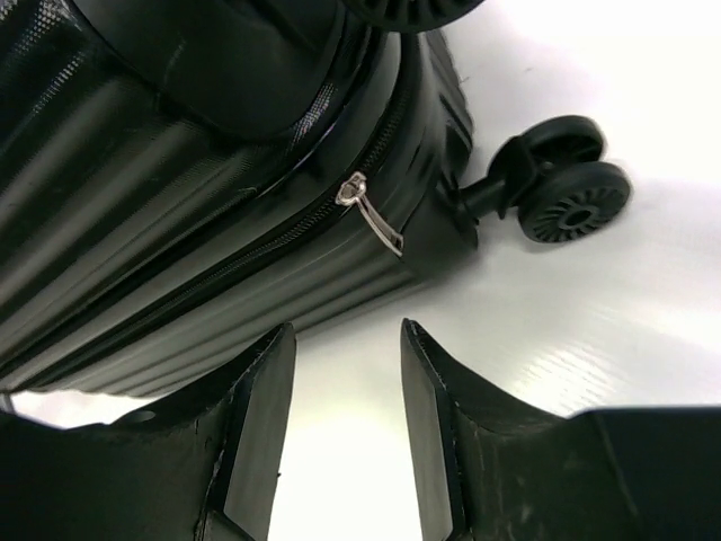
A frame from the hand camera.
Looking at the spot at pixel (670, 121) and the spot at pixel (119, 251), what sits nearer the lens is the spot at pixel (119, 251).
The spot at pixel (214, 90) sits 0.129 m from the camera.
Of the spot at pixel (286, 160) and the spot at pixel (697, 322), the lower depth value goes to the spot at pixel (286, 160).
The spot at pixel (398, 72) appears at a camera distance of 0.169 m.
